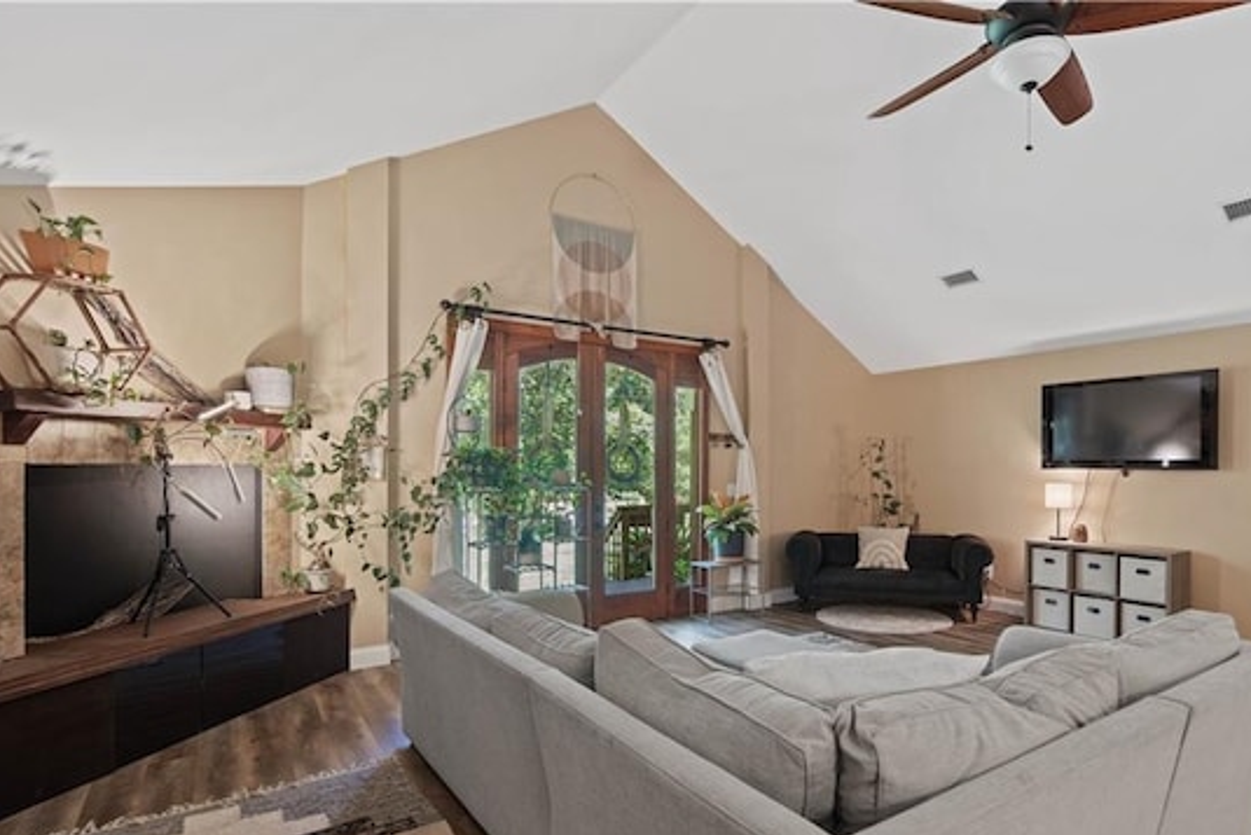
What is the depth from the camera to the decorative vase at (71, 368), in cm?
313.5
